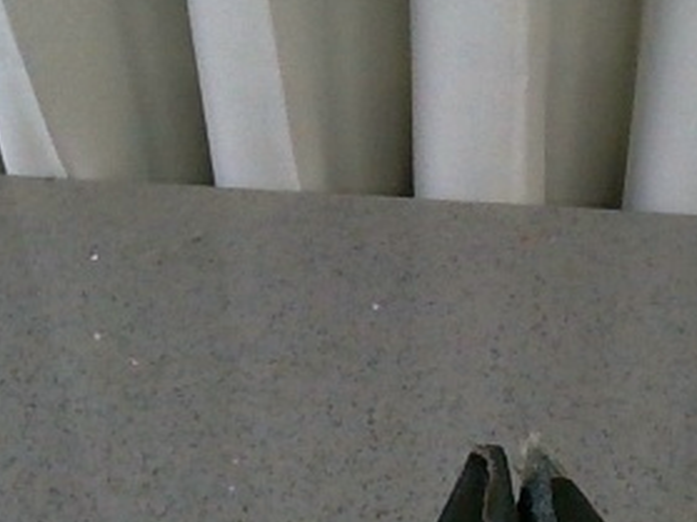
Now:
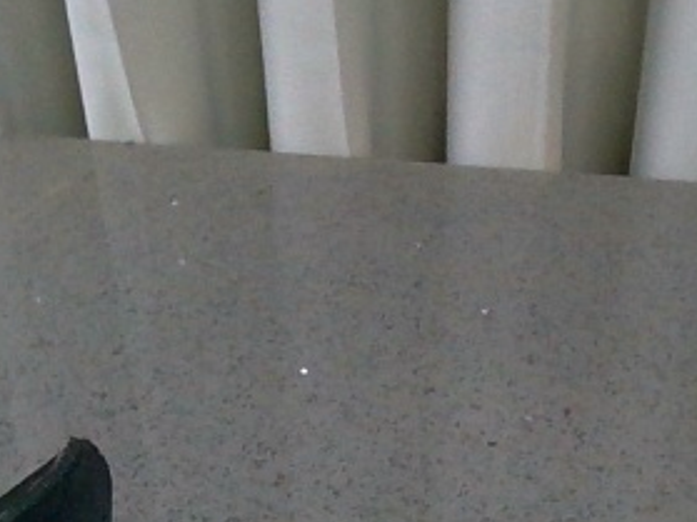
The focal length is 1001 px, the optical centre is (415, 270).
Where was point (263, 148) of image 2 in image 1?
[204, 182]
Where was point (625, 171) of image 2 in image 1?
[618, 202]
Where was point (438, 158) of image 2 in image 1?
[404, 190]
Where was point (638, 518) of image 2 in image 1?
out of view
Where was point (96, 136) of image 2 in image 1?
[12, 171]
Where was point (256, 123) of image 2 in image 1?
[198, 151]
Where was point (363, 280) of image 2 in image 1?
[309, 358]
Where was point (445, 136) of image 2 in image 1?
[412, 163]
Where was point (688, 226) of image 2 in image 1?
[691, 274]
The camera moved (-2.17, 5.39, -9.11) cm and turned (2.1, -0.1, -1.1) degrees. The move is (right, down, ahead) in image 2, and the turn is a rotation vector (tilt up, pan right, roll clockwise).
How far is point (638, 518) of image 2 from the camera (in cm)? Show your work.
In image 1: out of view, so can't triangulate
Depth by eye ~ 41.9 cm
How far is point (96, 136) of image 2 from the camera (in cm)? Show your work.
In image 1: (12, 171)
Lens distortion: small
Corrected for the turn = (12, 171) rotated by (-2.1, 0.1, 1.1) degrees = (17, 200)
Parallax in x = 17 - 96 = -79 px
Pixels from centre = 17 - 415 = -398 px
Depth = (focal length * move right - pixels from centre * move ahead) / parallax = (1001 * (-2.17) - (-398) * (-9.11)) / (-79) = (-2172.17 - 3625.78) / (-79) = -5797.95 / (-79) = 73.4 cm
